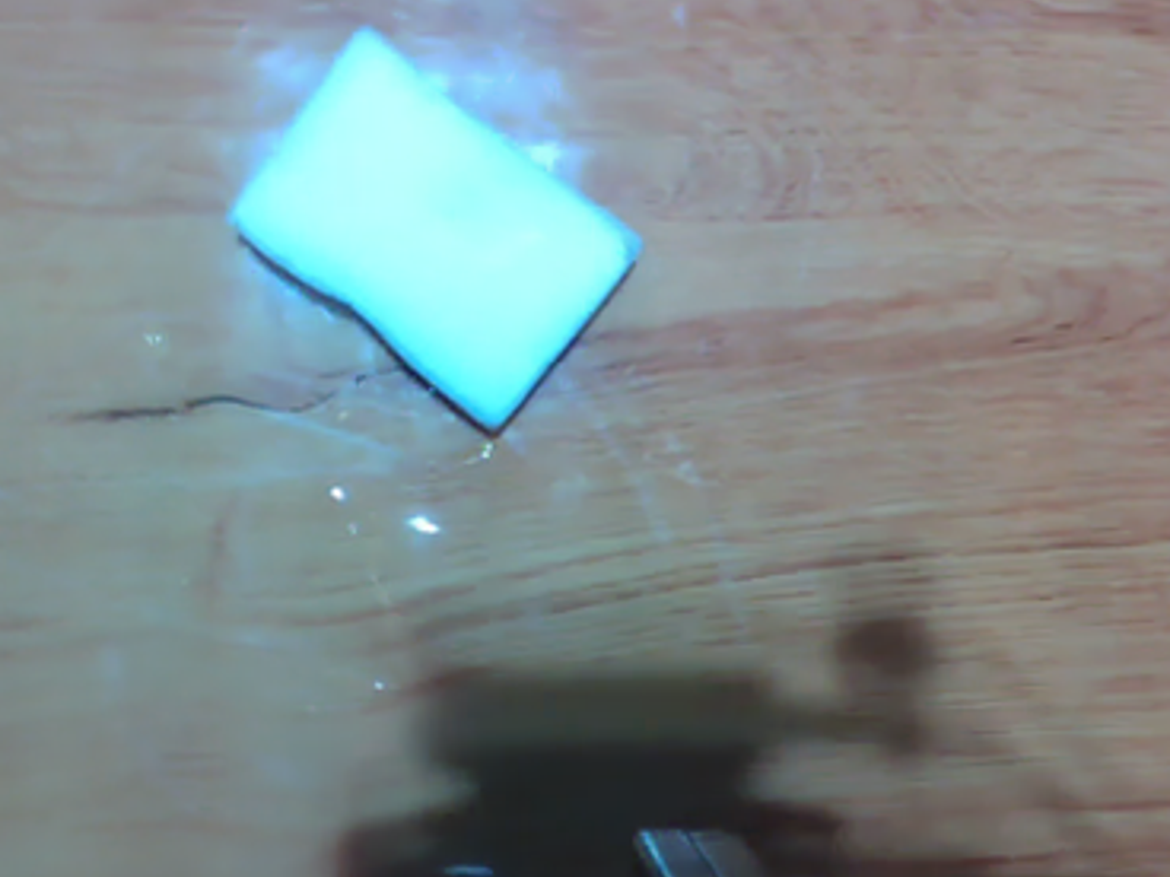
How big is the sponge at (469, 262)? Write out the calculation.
Actual size ≈ 9.4 cm
Opposite edges: (293, 125), (569, 339)
Apparent size = √((569 − 293)² + (339 − 125)²) = 349 px
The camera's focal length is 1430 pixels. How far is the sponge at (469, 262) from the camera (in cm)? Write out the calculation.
Depth = focal length × actual size ÷ apparent size = 1430 × 9.4 ÷ 349 = 38.5 cm
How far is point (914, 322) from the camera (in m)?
0.420
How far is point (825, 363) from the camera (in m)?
0.421
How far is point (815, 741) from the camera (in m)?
0.430
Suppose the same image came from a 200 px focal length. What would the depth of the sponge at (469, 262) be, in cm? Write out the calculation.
Depth = focal length × actual size ÷ apparent size = 200 × 9.4 ÷ 349 = 5.4 cm
